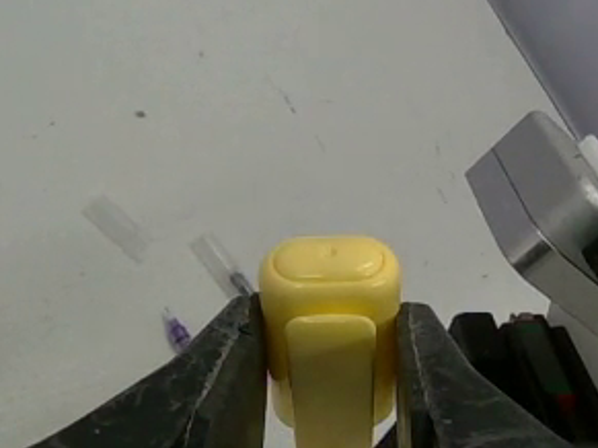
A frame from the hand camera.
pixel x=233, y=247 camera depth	50.2 centimetres.
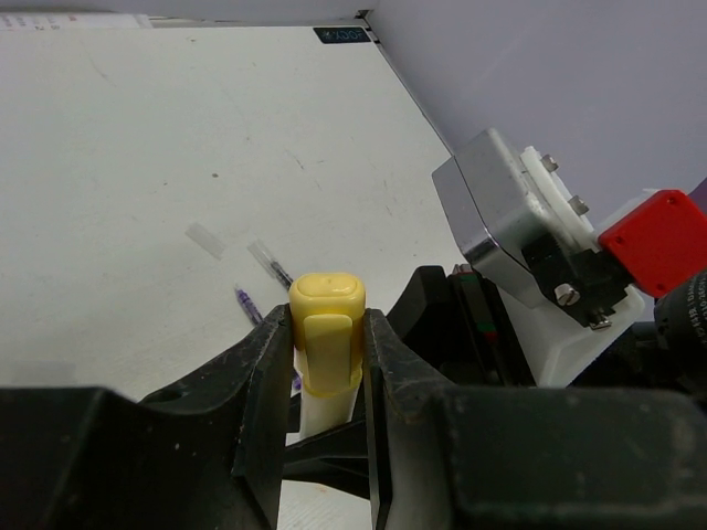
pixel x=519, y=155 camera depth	12.6 centimetres.
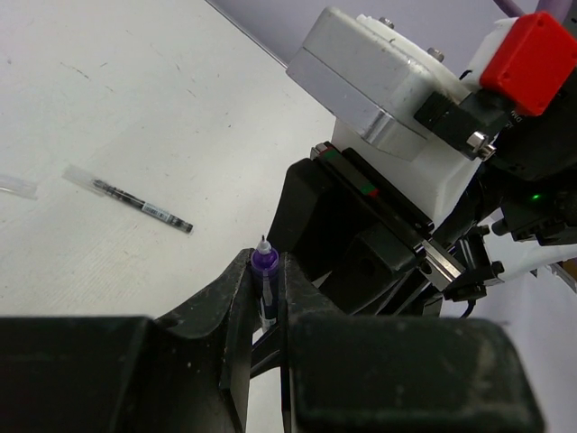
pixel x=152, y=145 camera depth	42.9 centimetres.
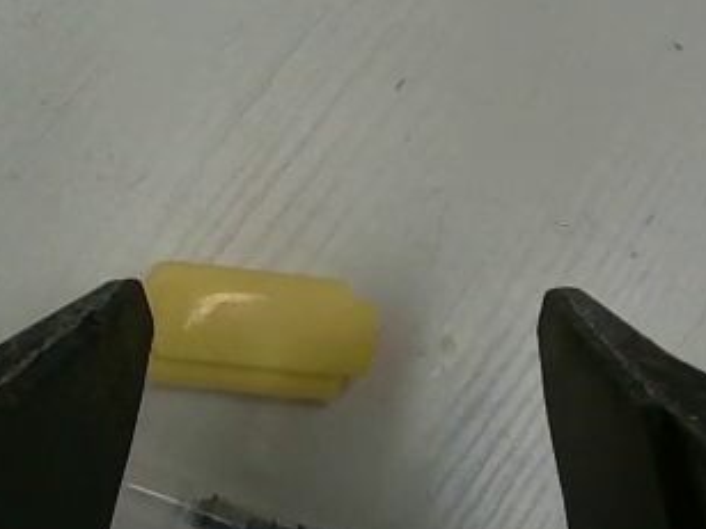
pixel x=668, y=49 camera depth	20.9 centimetres.
